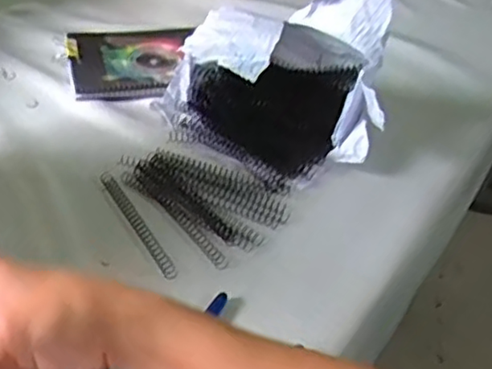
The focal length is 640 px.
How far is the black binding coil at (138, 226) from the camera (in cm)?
60.0
